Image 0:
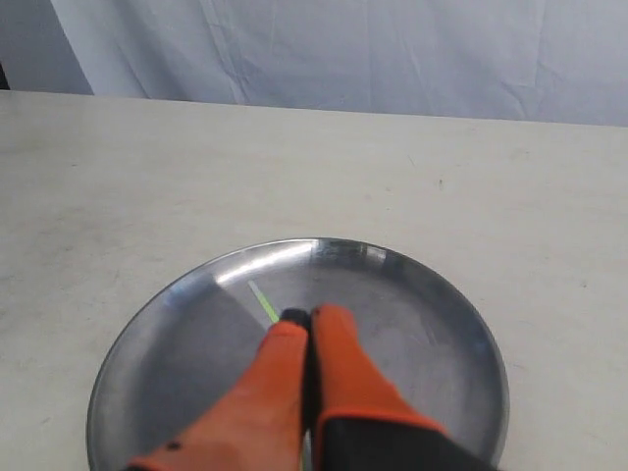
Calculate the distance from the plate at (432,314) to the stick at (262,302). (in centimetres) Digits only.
13.0
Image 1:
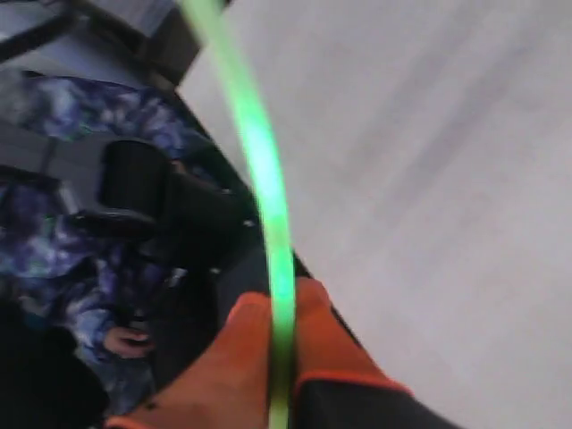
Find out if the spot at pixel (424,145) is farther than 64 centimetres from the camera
no
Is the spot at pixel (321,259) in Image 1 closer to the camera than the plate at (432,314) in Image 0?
no
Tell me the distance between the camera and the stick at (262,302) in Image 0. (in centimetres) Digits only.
38.3
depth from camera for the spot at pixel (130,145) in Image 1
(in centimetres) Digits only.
42.8
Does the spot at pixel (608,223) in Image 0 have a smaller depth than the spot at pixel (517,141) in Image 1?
no
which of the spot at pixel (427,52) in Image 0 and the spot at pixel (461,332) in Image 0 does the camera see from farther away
spot at pixel (427,52) in Image 0
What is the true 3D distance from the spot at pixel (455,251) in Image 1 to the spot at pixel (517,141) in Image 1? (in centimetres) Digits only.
9.4
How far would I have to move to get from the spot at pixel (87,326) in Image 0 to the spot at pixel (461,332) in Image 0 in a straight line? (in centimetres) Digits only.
28.6
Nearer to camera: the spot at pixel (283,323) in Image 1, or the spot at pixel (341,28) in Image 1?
spot at pixel (283,323) in Image 1
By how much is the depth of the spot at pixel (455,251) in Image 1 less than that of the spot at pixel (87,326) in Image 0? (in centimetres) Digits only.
5.2
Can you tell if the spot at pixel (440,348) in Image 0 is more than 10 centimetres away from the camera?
yes
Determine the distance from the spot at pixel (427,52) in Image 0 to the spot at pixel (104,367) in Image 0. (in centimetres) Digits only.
57.9
